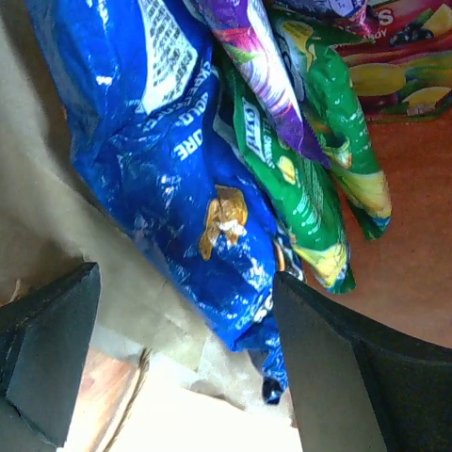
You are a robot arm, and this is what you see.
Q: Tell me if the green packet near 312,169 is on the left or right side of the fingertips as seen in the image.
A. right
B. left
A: A. right
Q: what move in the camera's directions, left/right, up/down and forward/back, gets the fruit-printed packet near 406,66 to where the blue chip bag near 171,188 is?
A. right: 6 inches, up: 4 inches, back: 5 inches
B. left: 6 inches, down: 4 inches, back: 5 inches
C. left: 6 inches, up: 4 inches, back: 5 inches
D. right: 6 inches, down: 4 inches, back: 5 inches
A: B. left: 6 inches, down: 4 inches, back: 5 inches
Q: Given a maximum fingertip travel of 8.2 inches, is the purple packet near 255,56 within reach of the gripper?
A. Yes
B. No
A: A. Yes
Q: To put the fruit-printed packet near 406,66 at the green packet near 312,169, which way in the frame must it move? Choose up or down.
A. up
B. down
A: B. down
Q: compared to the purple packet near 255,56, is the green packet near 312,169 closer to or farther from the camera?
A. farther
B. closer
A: A. farther
